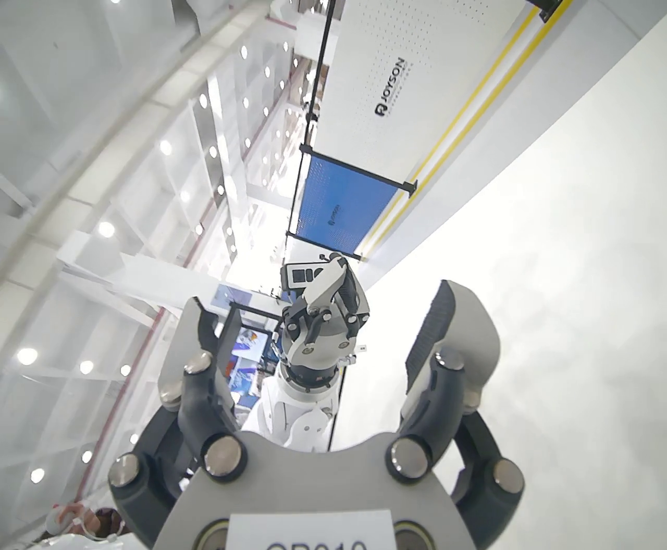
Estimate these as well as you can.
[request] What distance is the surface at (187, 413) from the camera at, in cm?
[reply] 7.0 cm.
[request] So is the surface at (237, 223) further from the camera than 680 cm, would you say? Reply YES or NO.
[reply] NO.
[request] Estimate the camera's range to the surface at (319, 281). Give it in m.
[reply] 0.209 m.
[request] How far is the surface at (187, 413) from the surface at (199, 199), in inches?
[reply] 183.5 in.
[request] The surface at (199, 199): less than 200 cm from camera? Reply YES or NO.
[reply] NO.
